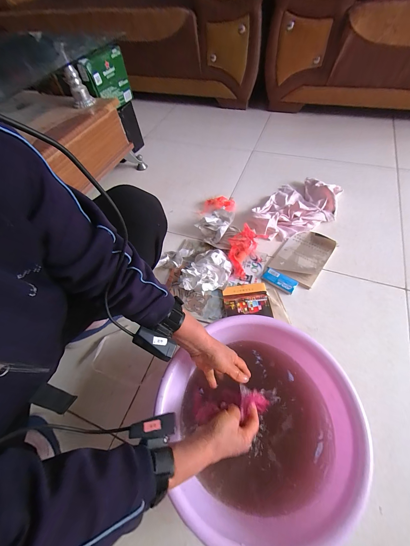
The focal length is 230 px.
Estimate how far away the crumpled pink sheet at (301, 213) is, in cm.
82.8
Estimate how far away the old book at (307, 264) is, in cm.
73.1
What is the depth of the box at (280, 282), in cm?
69.1
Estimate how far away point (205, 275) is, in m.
0.671
